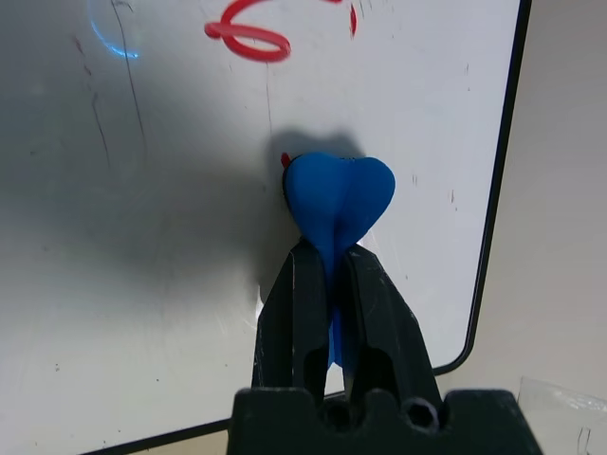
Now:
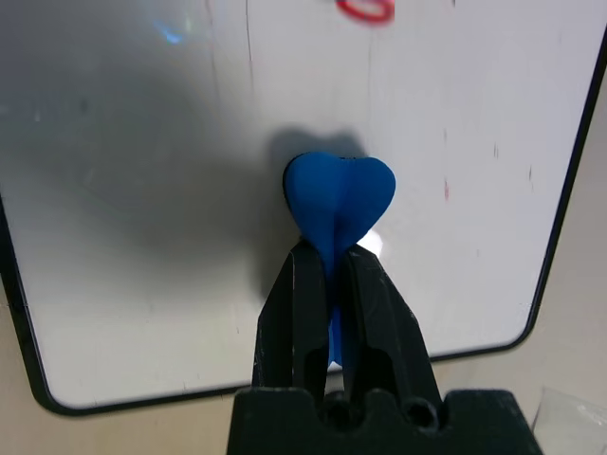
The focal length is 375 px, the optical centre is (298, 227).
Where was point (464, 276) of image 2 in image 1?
[417, 285]
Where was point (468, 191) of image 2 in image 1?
[411, 200]
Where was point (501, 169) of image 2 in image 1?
[444, 175]
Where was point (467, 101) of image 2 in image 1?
[400, 110]
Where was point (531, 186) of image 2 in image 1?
[477, 190]
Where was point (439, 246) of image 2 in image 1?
[387, 259]
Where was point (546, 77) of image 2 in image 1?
[481, 79]
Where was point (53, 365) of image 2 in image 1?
out of view
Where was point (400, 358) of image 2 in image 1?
on the gripper
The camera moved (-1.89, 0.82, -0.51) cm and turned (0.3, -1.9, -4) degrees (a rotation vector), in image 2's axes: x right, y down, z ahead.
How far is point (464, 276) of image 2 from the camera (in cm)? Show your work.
Same point in image 1: (417, 285)
Lens distortion: small
Corrected for the turn = (417, 285) rotated by (-0.3, 1.9, 4) degrees = (426, 296)
Shift in x = 426 - 464 = -38 px
Pixels from centre = 426 - 298 = 128 px
Depth = (focal length · move right - pixels from centre · move ahead) / shift = (375 · (-1.89) - 128 · (-0.51)) / (-38) = (-708.75 - (-65.28)) / (-38) = -643.47 / (-38) = 16.9 cm
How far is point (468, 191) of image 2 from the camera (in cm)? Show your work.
Same point in image 1: (411, 200)
Lens distortion: small
Corrected for the turn = (411, 200) rotated by (-0.3, 1.9, 4) degrees = (426, 210)
Shift in x = 426 - 468 = -42 px
Pixels from centre = 426 - 298 = 128 px
Depth = (focal length · move right - pixels from centre · move ahead) / shift = (375 · (-1.89) - 128 · (-0.51)) / (-42) = (-708.75 - (-65.28)) / (-42) = -643.47 / (-42) = 15.3 cm
